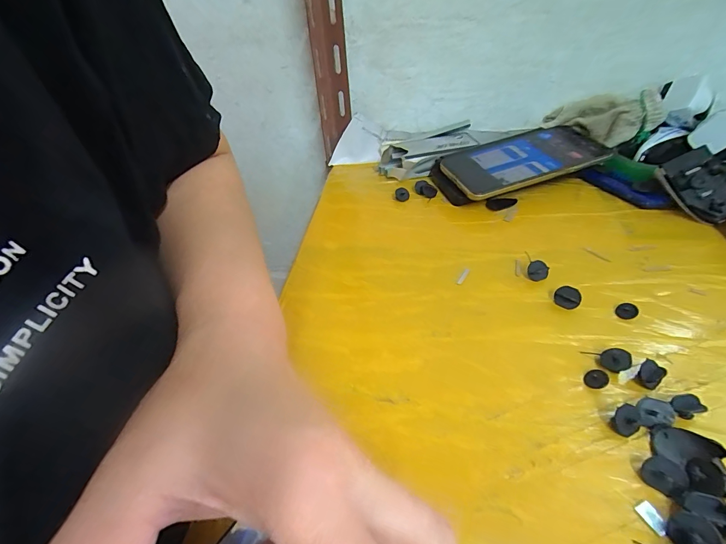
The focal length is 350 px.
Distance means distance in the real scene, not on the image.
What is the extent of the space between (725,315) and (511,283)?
144mm

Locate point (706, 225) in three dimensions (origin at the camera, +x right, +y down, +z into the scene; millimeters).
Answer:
(321, -43, 333)

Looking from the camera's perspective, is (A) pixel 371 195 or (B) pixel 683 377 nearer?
(B) pixel 683 377

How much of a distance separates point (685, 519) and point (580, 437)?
5.0 cm

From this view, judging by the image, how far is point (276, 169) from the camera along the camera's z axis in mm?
563

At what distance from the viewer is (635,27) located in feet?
1.27

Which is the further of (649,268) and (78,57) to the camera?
(649,268)

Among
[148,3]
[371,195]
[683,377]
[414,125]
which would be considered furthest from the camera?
[414,125]

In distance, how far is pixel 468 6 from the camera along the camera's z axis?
423 mm

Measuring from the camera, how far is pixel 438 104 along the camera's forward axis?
18.37 inches

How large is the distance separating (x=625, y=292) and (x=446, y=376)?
0.543ft

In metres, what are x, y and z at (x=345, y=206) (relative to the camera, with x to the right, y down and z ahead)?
(-0.021, -0.077, 0.416)

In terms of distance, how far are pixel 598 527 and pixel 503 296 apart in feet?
0.51

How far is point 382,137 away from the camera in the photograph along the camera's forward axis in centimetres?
50.2

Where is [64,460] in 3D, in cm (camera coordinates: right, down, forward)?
(-11.5, 7.2, 13.6)

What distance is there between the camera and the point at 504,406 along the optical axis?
223mm

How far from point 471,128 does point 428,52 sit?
0.360 ft

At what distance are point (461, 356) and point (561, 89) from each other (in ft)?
1.24

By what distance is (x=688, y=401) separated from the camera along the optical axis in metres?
0.21

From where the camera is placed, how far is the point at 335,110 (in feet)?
1.51

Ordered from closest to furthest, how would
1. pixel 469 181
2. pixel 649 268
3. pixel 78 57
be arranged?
pixel 78 57
pixel 649 268
pixel 469 181

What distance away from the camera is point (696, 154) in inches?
12.93

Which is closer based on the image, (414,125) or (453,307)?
(453,307)
